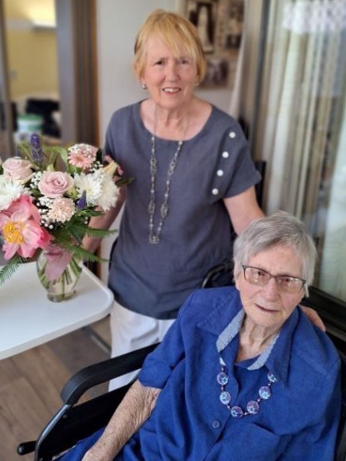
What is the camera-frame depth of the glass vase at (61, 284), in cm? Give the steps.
Edges: (41, 252), (70, 298)
Physical size parallel to the image plane ≈ 16.6 cm
Apparent size = √((70 − 41)² + (298 − 252)²) = 54 px
Focal length ≈ 450 px
Distance from the camera = focal length × physical size ÷ apparent size = 450 × 16.6 ÷ 54 = 138.3 cm
